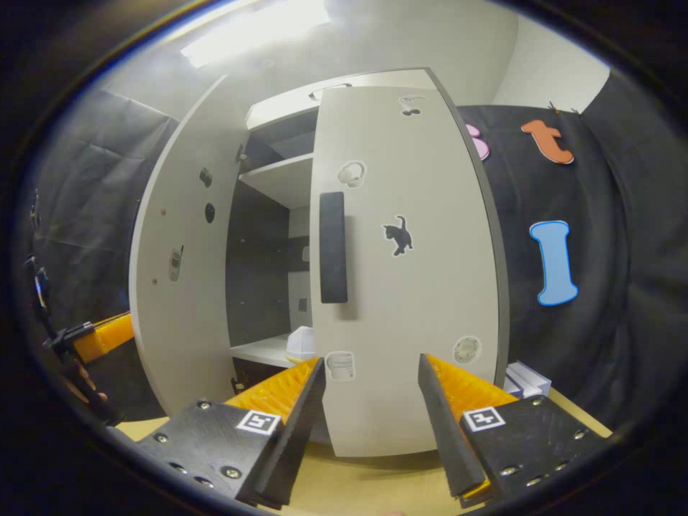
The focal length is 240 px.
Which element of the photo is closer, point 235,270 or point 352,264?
point 352,264

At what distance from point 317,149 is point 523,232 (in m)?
0.654

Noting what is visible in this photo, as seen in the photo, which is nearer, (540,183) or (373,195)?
(373,195)

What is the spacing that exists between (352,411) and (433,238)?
0.302 metres

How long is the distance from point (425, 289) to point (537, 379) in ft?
1.105

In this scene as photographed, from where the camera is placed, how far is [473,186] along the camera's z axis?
0.277 m

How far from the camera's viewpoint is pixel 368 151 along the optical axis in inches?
13.13

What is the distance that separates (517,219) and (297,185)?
0.678 meters

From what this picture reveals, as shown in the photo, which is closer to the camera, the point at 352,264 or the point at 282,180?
the point at 352,264

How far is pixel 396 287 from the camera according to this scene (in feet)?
0.929

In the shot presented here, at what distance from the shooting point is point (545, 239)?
1.684 feet

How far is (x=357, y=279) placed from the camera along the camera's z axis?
298 millimetres

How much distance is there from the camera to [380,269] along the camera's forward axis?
0.959 ft

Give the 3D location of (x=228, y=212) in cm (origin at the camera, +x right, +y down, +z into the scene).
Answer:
(-25.7, -11.4, 45.7)

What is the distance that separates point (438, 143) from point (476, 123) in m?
0.678

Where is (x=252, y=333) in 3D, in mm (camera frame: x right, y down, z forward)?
(-224, 202, 496)

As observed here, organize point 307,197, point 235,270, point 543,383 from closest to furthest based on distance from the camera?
1. point 543,383
2. point 235,270
3. point 307,197

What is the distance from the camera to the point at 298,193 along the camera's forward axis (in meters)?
0.617

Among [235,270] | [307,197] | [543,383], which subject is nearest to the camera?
[543,383]

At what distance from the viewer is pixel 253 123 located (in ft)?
1.629

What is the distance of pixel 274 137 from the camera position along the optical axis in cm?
55.2

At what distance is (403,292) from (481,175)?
230 millimetres

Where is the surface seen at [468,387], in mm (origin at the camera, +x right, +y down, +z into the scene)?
(61, 75, 87)
